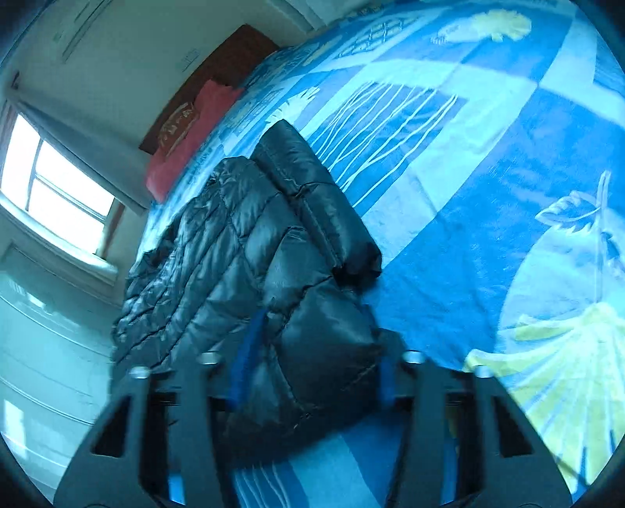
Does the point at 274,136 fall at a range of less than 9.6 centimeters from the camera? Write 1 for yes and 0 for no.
0
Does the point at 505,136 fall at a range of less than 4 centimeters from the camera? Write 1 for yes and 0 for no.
0
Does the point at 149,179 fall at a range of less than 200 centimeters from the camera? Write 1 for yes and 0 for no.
1
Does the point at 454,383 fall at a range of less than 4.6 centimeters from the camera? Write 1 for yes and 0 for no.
0
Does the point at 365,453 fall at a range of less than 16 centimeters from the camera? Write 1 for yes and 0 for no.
1
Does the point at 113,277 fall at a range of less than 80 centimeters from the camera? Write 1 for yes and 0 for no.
0
